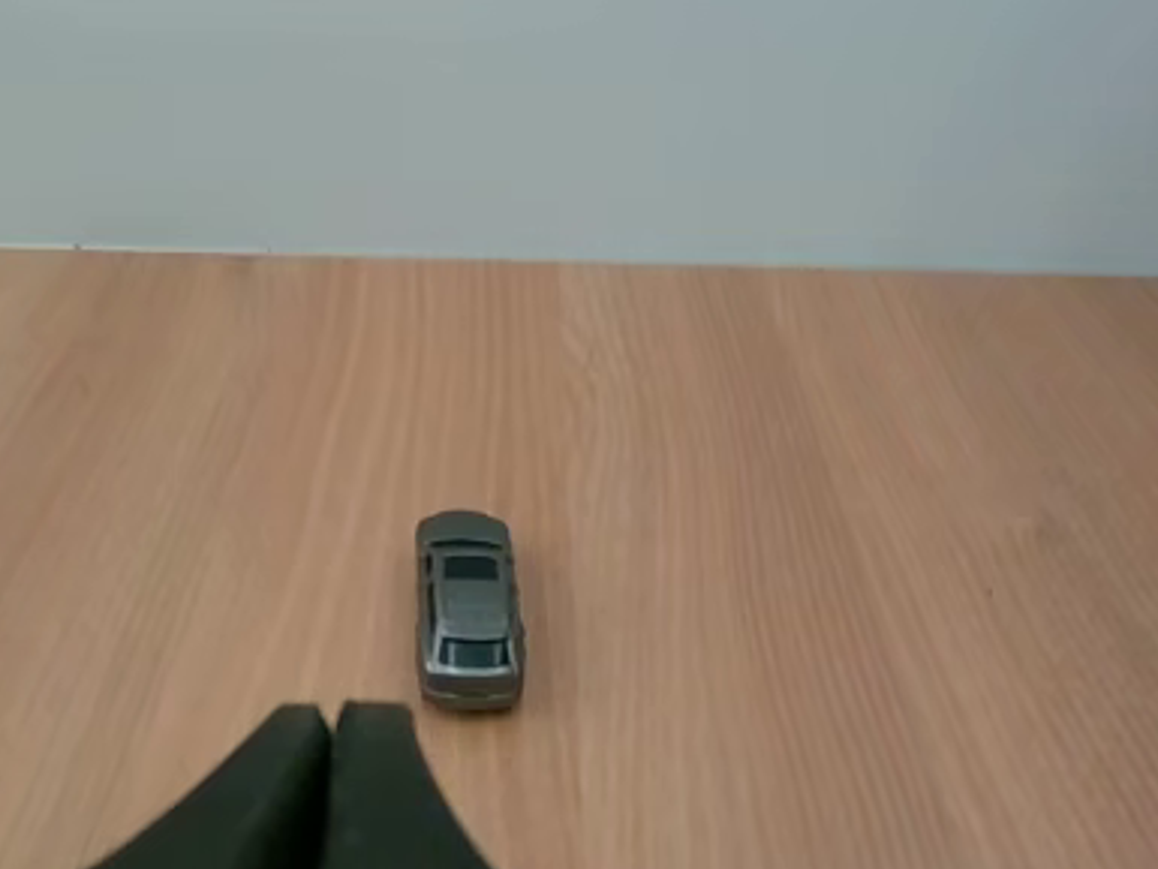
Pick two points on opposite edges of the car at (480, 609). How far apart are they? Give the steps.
Physical span ≈ 2.4 cm
Opposite edges: (421, 611), (520, 609)
Apparent span = sqrt((520 - 421)^2 + (611 - 609)^2) = 99 px
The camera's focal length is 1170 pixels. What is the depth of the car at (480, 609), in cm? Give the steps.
Distance = focal length * physical span / apparent span = 1170 * 2.4 / 99 = 28.4 cm
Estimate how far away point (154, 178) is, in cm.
47.1
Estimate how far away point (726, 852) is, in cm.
25.6
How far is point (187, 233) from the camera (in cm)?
48.4
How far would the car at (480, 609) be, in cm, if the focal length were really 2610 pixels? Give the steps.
Distance = focal length * physical span / apparent span = 2610 * 2.4 / 99 = 63.3 cm
